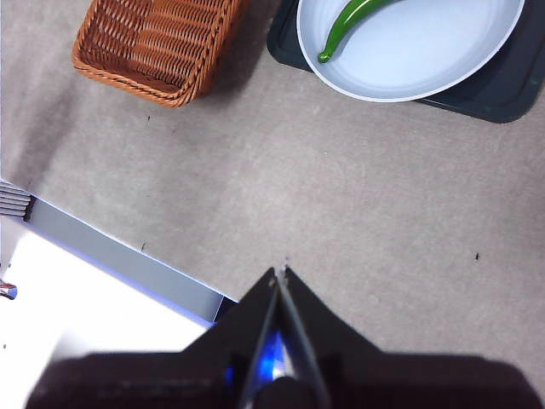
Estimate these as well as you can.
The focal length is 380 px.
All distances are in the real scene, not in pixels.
### How much distance lies between the spot at pixel [415, 152] and the spot at pixel [451, 242], point to point? No need to be exact. Tell me briefly.
Best guess: 9 cm.

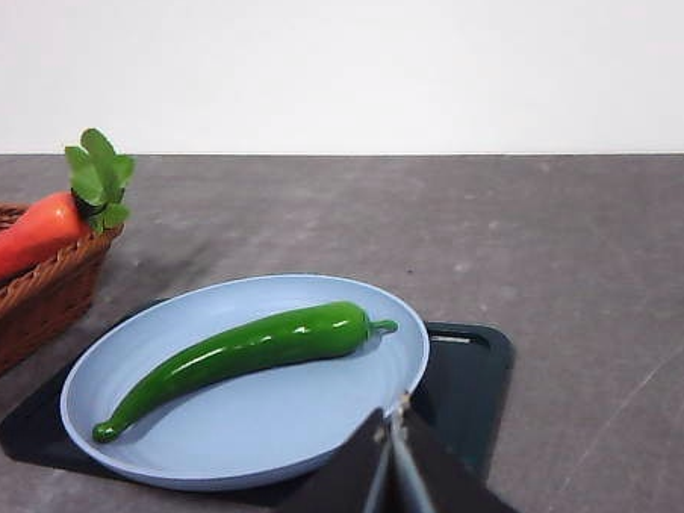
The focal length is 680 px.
### How much distance lies between the spot at pixel [506, 288] and the spot at pixel [600, 103], point to point? No need to be exact. Tell me briefly.
Best guess: 32 cm.

